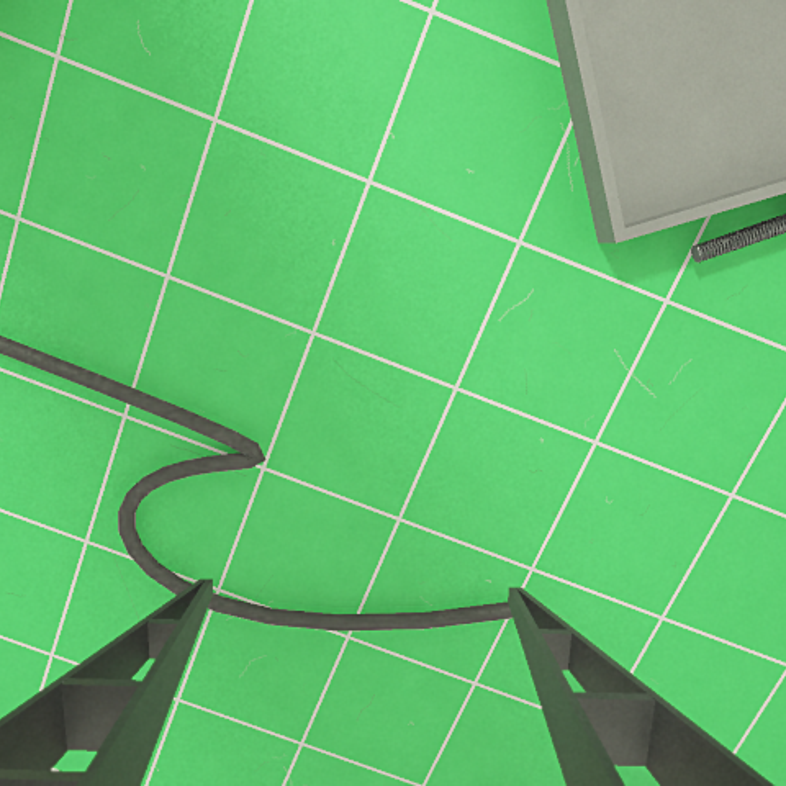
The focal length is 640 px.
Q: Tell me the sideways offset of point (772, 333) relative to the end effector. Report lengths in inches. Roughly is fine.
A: Right by 5 inches.
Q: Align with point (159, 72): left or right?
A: Left.
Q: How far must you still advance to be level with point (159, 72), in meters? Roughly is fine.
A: About 0.08 meters.
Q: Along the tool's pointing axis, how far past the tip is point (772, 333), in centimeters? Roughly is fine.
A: About 7 centimeters.
